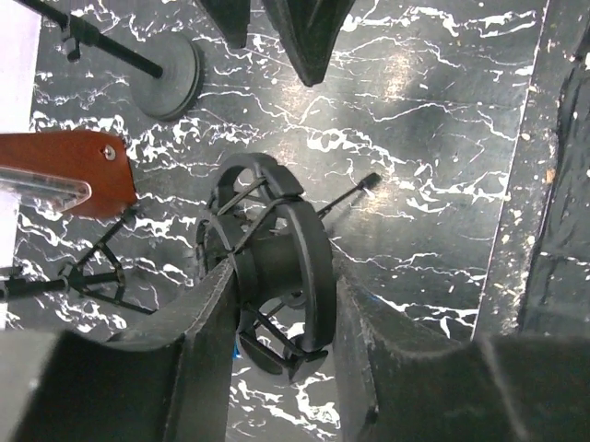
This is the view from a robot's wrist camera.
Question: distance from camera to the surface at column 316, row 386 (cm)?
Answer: 7.9 cm

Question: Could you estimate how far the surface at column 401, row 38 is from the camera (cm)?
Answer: 36.5 cm

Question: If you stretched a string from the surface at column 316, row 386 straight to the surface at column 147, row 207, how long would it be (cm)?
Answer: 46.8 cm

